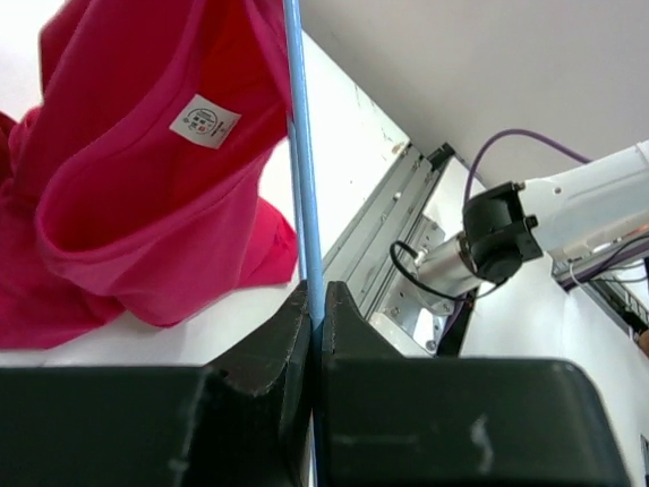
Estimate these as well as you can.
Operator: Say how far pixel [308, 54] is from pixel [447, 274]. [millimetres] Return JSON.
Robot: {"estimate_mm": 399}
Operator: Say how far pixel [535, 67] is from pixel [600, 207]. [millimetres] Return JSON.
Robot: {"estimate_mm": 339}
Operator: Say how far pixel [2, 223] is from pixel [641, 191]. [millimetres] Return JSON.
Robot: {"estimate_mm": 510}
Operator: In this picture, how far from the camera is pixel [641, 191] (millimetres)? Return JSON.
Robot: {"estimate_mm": 389}
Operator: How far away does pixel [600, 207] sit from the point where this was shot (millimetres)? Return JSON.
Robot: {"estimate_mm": 406}
